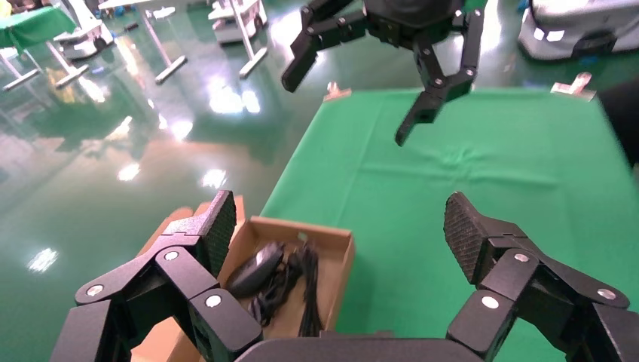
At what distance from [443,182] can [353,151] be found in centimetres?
19.2

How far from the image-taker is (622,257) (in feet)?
1.354

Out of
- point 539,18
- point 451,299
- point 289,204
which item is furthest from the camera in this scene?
point 539,18

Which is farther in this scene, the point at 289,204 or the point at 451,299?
the point at 289,204

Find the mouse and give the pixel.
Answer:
[255, 268]

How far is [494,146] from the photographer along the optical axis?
0.602m

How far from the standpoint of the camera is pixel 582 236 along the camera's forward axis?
0.444 metres

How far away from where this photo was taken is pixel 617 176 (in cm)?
50.0

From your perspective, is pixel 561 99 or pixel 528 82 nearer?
pixel 561 99

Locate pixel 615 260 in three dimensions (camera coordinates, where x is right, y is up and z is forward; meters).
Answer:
(0.374, -0.096, 0.412)

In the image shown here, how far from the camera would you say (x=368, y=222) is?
0.548 metres

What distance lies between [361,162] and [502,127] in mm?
282

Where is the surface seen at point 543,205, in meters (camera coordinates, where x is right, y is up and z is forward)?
(0.338, -0.031, 0.493)

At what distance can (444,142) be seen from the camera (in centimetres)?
63.7

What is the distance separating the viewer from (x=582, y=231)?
1.469 feet

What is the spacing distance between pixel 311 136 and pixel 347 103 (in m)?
0.140

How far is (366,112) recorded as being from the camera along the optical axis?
0.767 metres

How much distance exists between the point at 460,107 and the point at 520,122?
0.123m
